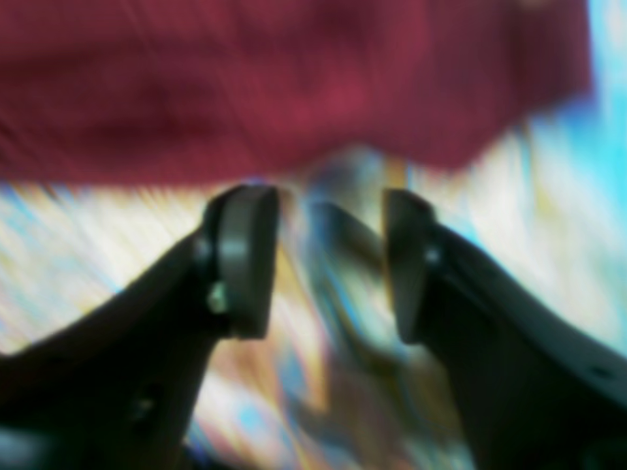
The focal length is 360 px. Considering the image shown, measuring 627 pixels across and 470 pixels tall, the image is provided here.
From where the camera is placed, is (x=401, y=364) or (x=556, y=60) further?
(x=401, y=364)

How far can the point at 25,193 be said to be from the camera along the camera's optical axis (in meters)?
0.22

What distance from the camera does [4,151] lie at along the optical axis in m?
0.21

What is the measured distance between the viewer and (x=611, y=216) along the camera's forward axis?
0.10 metres

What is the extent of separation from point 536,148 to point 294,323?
106mm

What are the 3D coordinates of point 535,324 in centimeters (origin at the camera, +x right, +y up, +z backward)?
(3.8, -1.5, -6.0)

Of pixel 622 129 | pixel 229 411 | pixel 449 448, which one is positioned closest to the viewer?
pixel 622 129

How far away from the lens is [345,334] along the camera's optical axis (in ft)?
0.45

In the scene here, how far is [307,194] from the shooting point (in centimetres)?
13.8

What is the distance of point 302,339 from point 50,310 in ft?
0.55

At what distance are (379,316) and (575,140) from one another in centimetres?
8.3

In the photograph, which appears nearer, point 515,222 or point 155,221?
point 515,222

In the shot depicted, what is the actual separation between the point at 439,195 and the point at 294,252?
60mm

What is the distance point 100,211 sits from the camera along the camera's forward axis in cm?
19.0

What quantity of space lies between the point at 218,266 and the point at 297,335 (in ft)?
0.24

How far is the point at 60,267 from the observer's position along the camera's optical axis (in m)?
0.21

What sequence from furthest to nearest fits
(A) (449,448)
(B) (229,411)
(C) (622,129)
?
(B) (229,411) → (A) (449,448) → (C) (622,129)

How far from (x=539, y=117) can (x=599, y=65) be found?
1.9cm

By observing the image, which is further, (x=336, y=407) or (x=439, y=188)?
(x=336, y=407)

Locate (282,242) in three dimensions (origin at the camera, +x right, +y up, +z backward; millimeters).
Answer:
(-13, -3, -147)

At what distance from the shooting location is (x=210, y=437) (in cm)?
17.2

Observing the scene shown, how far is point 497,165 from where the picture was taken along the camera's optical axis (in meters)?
0.11

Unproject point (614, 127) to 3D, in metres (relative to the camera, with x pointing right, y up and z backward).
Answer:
(0.084, 0.030, -0.097)
